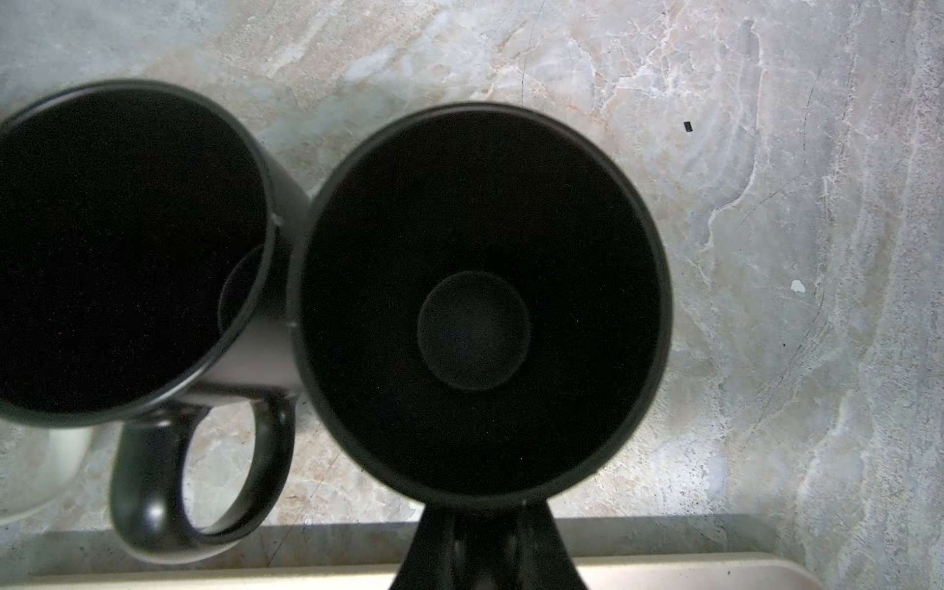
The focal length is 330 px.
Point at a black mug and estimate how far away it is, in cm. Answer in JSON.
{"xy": [480, 293], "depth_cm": 15.2}
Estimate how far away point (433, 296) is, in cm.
15.1
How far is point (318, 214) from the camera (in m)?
0.075
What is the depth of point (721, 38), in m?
0.225
